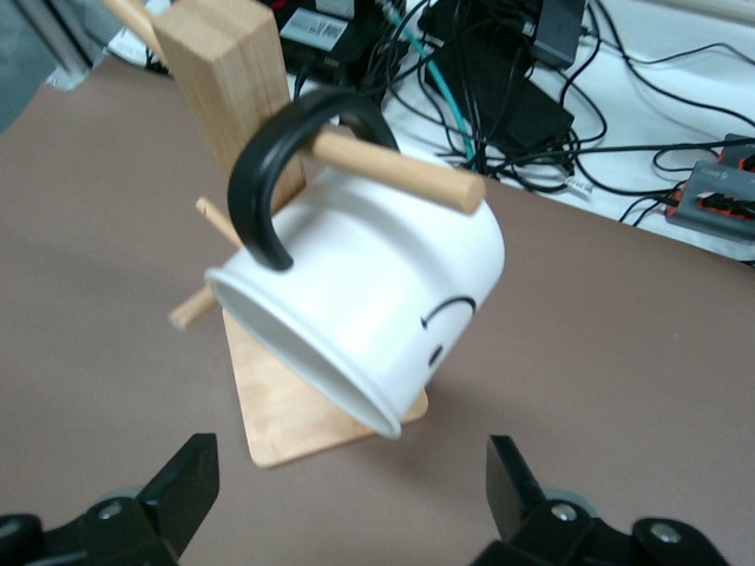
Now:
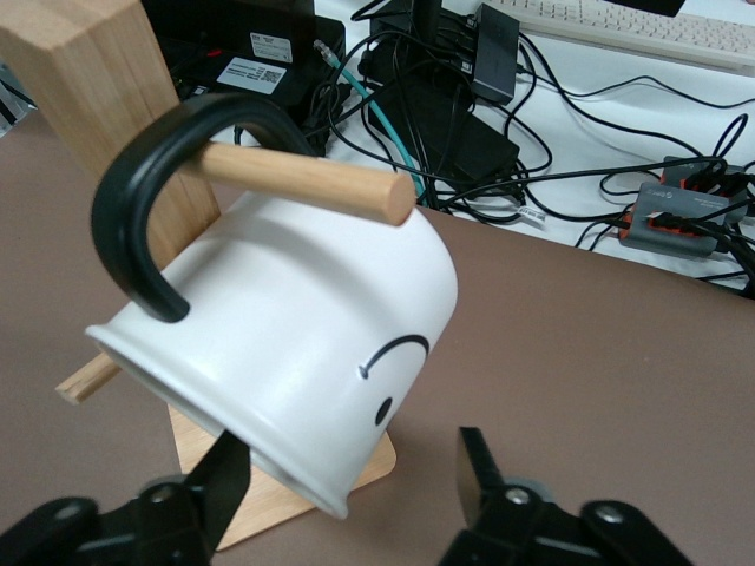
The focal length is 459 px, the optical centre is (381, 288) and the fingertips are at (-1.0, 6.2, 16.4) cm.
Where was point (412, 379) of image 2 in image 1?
[459, 332]
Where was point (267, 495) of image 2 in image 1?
[312, 425]
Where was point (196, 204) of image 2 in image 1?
[289, 174]
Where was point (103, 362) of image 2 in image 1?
[205, 298]
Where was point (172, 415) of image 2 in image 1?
[233, 348]
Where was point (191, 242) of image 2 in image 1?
[284, 205]
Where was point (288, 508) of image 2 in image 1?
[329, 437]
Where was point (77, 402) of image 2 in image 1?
[184, 329]
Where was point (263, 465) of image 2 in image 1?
[331, 391]
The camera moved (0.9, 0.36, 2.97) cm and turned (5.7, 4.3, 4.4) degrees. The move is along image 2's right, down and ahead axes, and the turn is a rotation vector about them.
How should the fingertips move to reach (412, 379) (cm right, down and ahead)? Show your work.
In image 1: (459, 332)
Lens distortion: small
Without the rotation = (459, 332) rotated by (-5.7, -4.3, -4.4) degrees = (430, 373)
Parallax in x = 430 - 412 = 18 px
Pixels from centre = 430 - 381 = 49 px
Depth = (focal length * move right - pixels from centre * move ahead) / parallax = (459 * 0.9 - 49 * 2.97) / 18 = (413.1 - 145.53) / 18 = 267.57 / 18 = 14.9 cm
Right of the camera = (x - centre x) * depth / focal length = (412 - 381) * 14.9 / 459 = 1.0 cm
Down from the camera = (y - centre y) * depth / focal length = (379 - 288) * 14.9 / 459 = 3.0 cm
Offset = (right, down, depth) - fingertips = (1.0, 3.0, 14.9) - (-1.0, 6.2, 16.4) = (2.0, -3.2, -1.5) cm
Between the fingers? no
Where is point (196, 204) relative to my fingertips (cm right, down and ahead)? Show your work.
In image 1: (289, 174)
Lens distortion: small
Without the rotation = (289, 174) rotated by (-5.7, -4.3, -4.4) degrees = (248, 228)
Parallax in x = 248 - 196 = 52 px
Pixels from centre = 248 - 381 = -133 px
Depth = (focal length * move right - pixels from centre * move ahead) / parallax = (459 * 0.9 - (-133) * 2.97) / 52 = (413.1 - (-395.01)) / 52 = 808.11 / 52 = 15.5 cm
Right of the camera = (x - centre x) * depth / focal length = (196 - 381) * 15.5 / 459 = -6.2 cm
Down from the camera = (y - centre y) * depth / focal length = (204 - 288) * 15.5 / 459 = -2.8 cm
Offset = (right, down, depth) - fingertips = (-6.2, -2.8, 15.5) - (-1.0, 6.2, 16.4) = (-5.2, -9.0, -0.9) cm
Between the fingers? no
